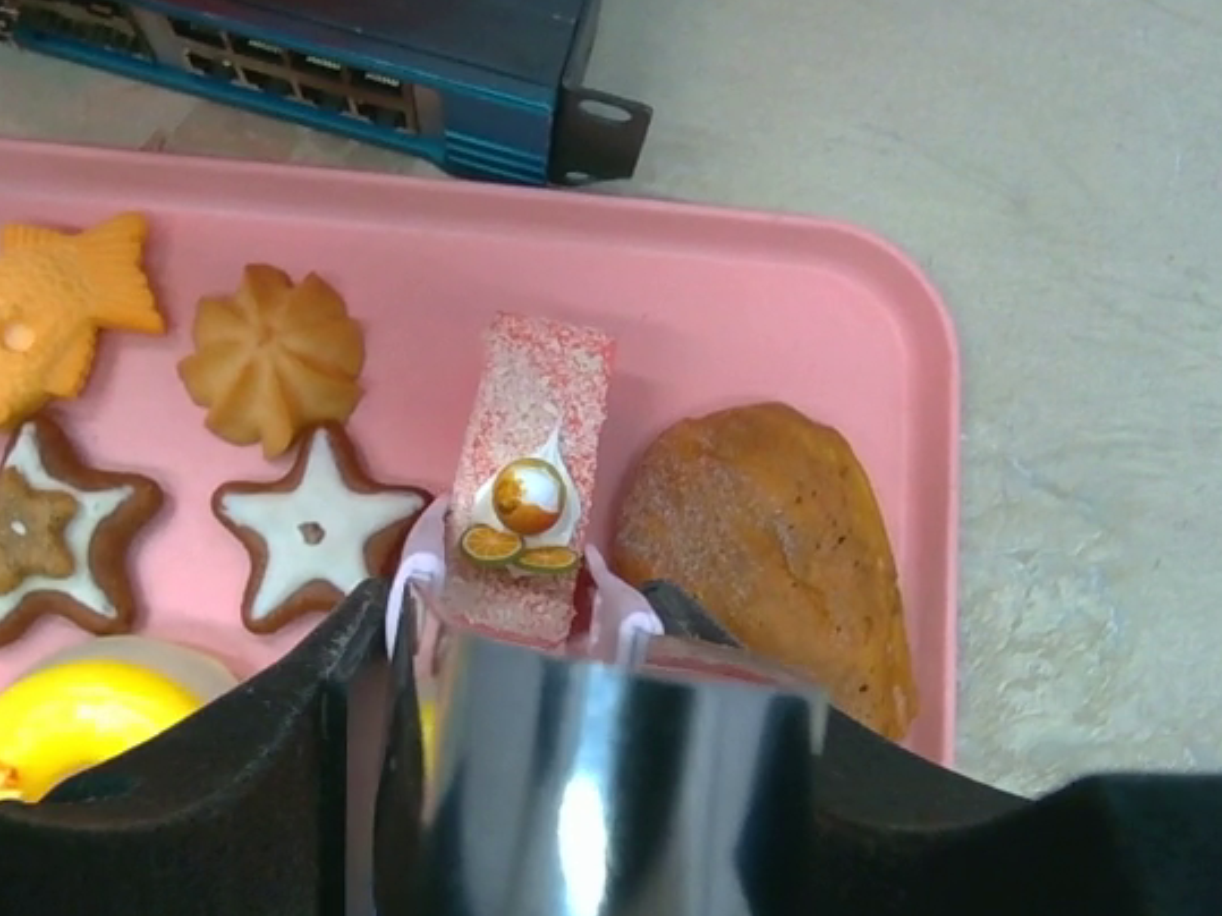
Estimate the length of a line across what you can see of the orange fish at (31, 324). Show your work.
True span ≈ 4.1 cm
Edge pixels: (15, 226), (45, 403)
Span in pixels = √((45 − 15)² + (403 − 226)²) = 180 px
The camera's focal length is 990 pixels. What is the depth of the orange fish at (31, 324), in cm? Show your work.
Depth = focal length × true span / span in pixels = 990 × 4.1 / 180 = 22.5 cm
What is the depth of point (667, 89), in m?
0.252
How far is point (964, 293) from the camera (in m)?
0.246
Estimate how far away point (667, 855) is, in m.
0.077
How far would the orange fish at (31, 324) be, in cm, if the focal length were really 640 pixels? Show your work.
Depth = focal length × true span / span in pixels = 640 × 4.1 / 180 = 14.6 cm
